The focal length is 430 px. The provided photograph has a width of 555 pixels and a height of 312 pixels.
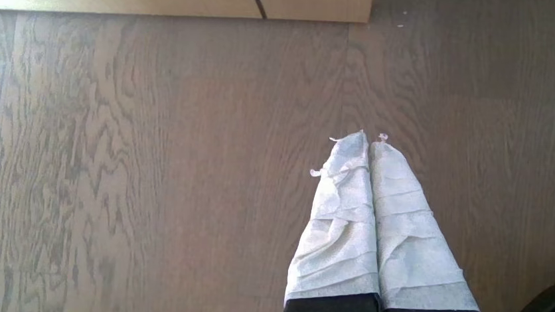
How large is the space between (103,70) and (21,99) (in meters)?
0.138

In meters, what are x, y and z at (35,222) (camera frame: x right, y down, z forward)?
(-0.371, 0.103, 0.702)

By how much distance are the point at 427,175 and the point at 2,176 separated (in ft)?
2.157

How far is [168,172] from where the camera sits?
2.218 ft

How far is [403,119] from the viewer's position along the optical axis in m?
0.634

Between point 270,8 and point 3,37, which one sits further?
point 3,37

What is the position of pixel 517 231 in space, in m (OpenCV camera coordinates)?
(0.355, 0.111, 0.598)

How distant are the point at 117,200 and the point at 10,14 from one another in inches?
13.57

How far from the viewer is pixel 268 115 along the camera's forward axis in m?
0.661

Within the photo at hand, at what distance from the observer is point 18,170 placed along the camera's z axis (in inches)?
28.02

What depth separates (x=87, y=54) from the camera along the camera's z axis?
70.8 centimetres

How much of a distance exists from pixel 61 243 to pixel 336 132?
0.455 meters

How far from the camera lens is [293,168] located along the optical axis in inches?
25.60

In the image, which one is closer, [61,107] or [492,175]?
[492,175]

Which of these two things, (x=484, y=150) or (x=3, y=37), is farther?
(x=3, y=37)

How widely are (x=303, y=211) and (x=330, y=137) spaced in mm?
119

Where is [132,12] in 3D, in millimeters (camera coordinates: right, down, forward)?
(-214, -215, 675)

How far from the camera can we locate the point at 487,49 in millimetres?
624

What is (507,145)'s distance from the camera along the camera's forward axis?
2.000ft

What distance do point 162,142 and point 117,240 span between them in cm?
16.5

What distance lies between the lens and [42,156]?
707 mm
